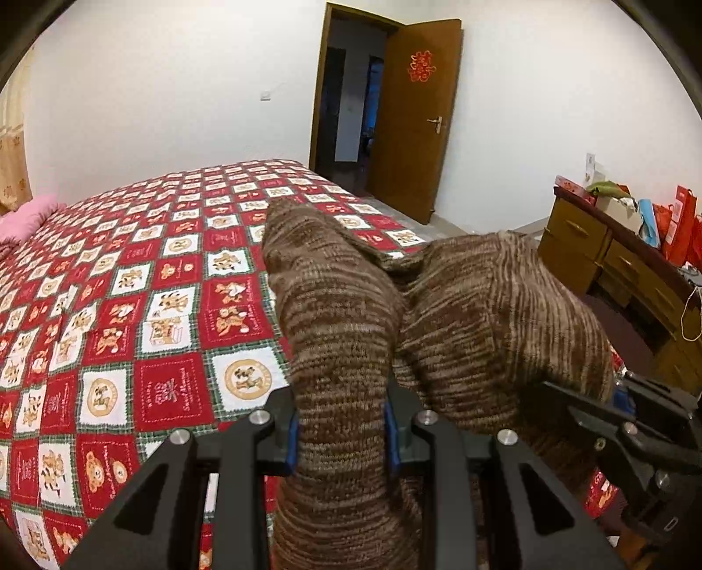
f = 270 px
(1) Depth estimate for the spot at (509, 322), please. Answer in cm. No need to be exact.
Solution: about 9 centimeters
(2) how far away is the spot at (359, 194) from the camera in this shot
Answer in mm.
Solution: about 3017 millimeters
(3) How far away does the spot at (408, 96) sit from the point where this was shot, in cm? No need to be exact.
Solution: about 194 centimeters
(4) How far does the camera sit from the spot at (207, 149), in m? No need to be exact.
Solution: about 1.69 meters
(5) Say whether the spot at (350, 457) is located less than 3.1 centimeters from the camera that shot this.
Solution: no
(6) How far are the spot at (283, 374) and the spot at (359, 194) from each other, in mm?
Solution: about 3053 millimeters
